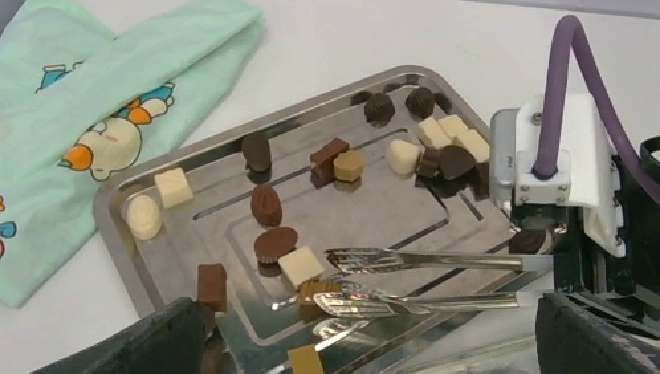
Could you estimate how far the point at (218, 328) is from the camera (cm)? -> 42.6
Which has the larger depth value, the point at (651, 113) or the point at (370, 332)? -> point at (651, 113)
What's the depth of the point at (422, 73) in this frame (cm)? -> 58.3
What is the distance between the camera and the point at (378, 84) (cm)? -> 57.6
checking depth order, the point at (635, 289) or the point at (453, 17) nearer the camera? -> point at (635, 289)
